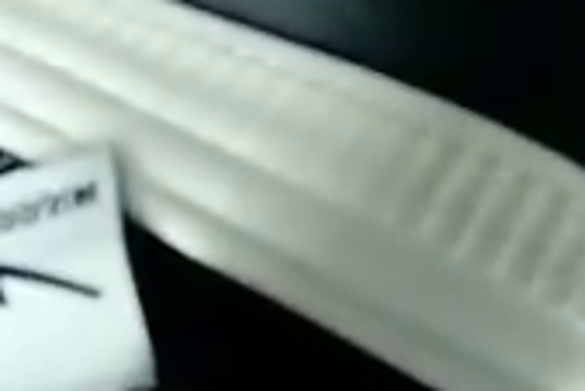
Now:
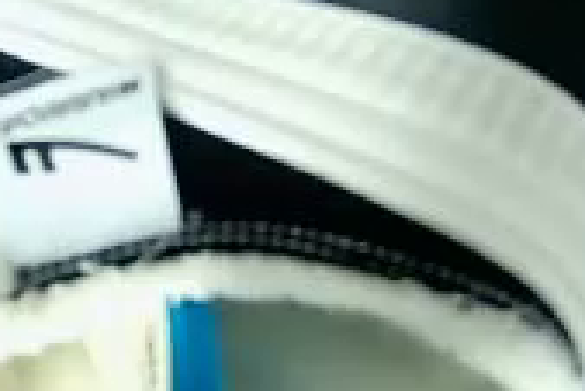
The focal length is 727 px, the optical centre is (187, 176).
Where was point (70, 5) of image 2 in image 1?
[16, 50]
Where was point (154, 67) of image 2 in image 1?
[113, 161]
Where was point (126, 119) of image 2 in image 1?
[83, 240]
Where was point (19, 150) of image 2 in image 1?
out of view
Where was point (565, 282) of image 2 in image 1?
out of view
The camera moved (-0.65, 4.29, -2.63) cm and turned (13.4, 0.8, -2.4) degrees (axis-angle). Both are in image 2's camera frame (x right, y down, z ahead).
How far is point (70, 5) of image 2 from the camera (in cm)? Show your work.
Match in image 1: (16, 50)
Lens distortion: small
With the camera's turn undone = (16, 50) rotated by (-13.4, -0.8, 2.4) degrees = (10, 214)
Parallax in y = 214 - 5 = 209 px
Pixels from centre = 214 - 176 = 38 px
Depth = (focal length * move down - pixels from centre * move ahead) / parallax = (727 * 4.29 - 38 * (-2.63)) / 209 = (3118.83 - (-99.94)) / 209 = 3218.77 / 209 = 15.4 cm
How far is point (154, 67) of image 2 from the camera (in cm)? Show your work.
Match in image 1: (113, 161)
Lens distortion: small
With the camera's turn undone = (113, 161) rotated by (-13.4, -0.8, 2.4) degrees = (98, 330)
Parallax in y = 330 - 67 = 263 px
Pixels from centre = 330 - 176 = 154 px
Depth = (focal length * move down - pixels from centre * move ahead) / parallax = (727 * 4.29 - 154 * (-2.63)) / 263 = (3118.83 - (-405.02)) / 263 = 3523.85 / 263 = 13.4 cm
